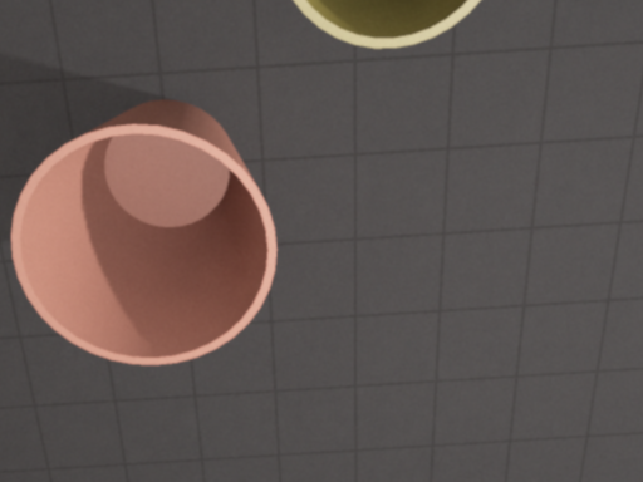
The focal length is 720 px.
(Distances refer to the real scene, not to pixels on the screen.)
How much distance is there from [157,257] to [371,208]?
10.6 centimetres

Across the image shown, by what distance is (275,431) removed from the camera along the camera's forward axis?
15.71 inches

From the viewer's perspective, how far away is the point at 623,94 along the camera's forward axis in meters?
0.343

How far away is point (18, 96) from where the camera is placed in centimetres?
30.9

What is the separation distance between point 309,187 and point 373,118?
0.044 meters

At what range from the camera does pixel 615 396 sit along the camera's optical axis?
0.413 m

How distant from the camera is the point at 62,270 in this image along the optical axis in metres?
0.266

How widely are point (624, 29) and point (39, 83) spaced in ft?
0.853

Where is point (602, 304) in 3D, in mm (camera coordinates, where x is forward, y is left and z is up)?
(388, -144, -33)

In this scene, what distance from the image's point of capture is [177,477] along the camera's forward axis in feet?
1.329

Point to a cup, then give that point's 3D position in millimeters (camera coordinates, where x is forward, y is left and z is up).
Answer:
(146, 237), at (326, 81, 1)

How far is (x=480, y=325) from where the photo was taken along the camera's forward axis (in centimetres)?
38.5

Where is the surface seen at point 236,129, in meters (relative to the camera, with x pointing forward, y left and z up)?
(0.328, 0.039, 0.051)

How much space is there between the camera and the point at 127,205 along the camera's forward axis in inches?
13.06
